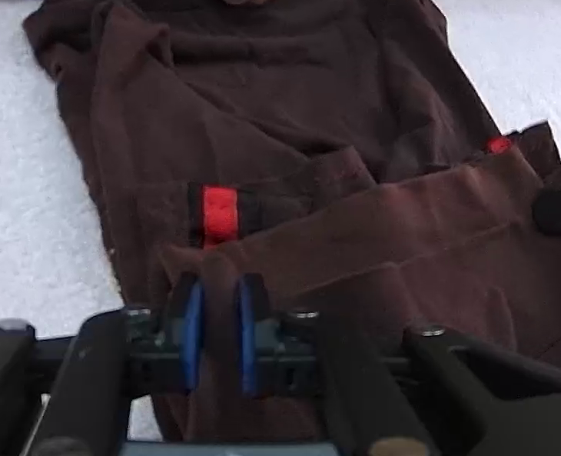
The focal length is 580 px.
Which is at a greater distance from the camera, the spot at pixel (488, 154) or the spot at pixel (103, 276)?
The spot at pixel (488, 154).

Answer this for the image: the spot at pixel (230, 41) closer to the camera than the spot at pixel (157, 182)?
No.

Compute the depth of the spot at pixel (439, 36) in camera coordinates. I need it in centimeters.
28.4 centimetres.

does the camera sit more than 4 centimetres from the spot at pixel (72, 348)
Yes.

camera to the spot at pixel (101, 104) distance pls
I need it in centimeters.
21.0 centimetres.

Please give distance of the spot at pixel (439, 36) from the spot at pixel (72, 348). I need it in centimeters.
25.9 centimetres.

